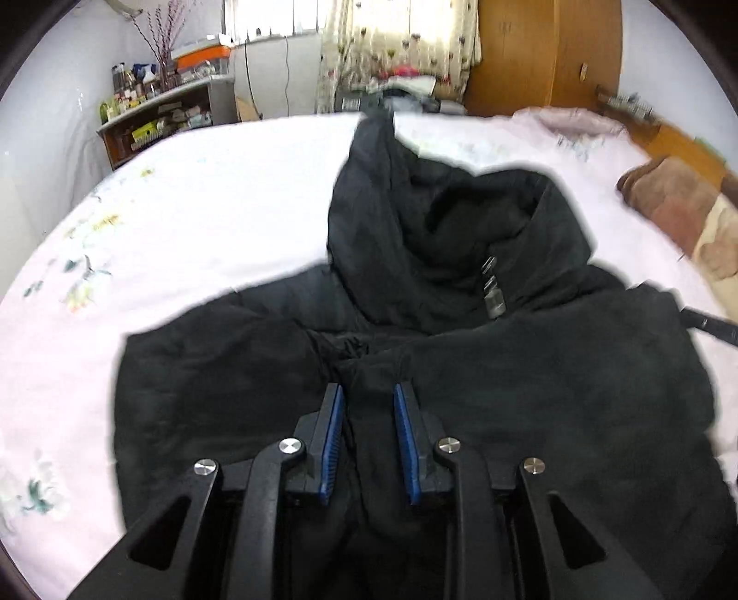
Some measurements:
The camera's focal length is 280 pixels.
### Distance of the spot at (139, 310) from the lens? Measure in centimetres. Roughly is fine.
Approx. 20cm.

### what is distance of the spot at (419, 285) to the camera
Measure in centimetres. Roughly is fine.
Approx. 18cm.

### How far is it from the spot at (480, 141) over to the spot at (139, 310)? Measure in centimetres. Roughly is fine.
Approx. 79cm.

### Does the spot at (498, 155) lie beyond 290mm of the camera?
Yes.

